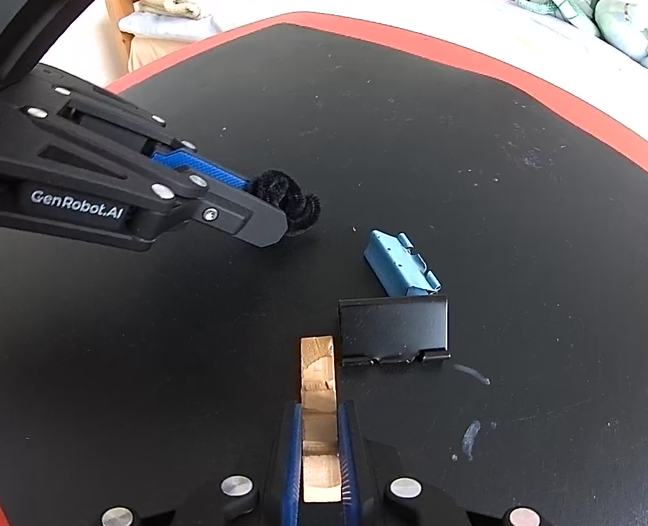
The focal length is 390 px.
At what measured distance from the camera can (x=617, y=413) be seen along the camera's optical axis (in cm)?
12.0

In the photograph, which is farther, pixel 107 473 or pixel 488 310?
pixel 488 310

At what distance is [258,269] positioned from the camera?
0.170 meters

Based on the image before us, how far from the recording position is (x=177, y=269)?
171mm

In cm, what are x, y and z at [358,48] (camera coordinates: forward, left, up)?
(34.4, -3.4, 21.7)

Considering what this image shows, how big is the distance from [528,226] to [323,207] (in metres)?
0.108

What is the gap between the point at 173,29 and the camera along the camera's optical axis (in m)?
0.669

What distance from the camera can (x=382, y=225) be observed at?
0.185 metres

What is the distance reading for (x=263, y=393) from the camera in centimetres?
13.4

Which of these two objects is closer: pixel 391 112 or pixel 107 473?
pixel 107 473

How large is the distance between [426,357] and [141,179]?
0.365 feet

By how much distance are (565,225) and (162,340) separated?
0.700 ft

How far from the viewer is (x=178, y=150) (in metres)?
0.147

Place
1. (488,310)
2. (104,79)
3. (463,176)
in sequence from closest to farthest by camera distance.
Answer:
1. (488,310)
2. (463,176)
3. (104,79)

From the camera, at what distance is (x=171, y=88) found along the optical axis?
306 millimetres

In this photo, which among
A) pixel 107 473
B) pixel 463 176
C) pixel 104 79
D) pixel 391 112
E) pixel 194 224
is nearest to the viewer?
pixel 107 473

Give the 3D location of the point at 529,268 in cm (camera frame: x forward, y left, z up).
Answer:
(16.8, -9.8, 0.0)

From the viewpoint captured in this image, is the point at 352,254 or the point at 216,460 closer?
the point at 216,460

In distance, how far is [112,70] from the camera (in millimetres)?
1225

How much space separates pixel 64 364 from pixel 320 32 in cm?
40.6

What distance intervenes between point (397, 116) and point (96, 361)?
0.233 meters

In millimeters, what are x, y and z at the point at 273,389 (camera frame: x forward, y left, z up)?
(135, 18, -46)

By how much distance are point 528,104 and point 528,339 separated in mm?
235
